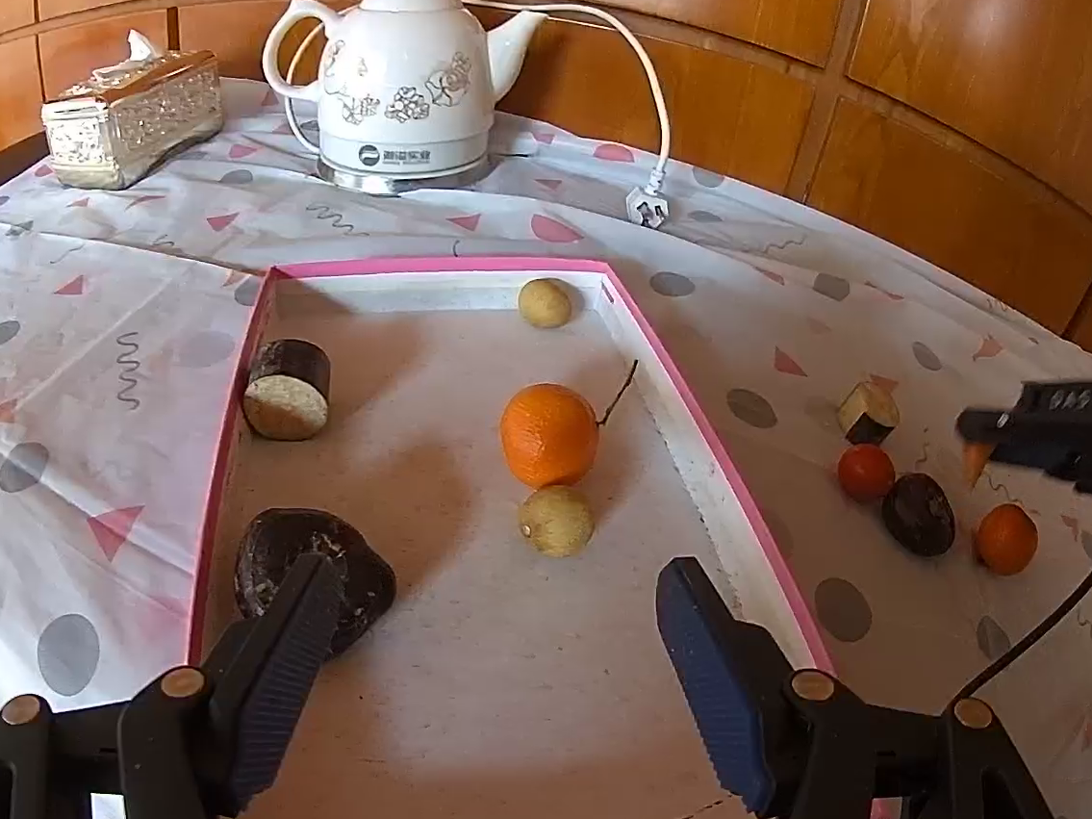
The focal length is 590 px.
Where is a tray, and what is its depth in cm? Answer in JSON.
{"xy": [497, 781], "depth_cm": 14.5}
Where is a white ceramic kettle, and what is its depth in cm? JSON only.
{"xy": [406, 90], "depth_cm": 38.4}
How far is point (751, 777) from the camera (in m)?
0.062
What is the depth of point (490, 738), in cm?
15.5
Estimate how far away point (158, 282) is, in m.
0.321
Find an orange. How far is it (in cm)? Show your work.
Position in the image: (546, 425)
Opposite edges: (501, 441), (598, 427)
Size in the image = √((598 − 501)² + (441 − 427)²) = 98 px
True size ≈ 3.6 cm
Depth = focal length × true size ÷ size in the image = 590 × 3.6 ÷ 98 = 21.7 cm
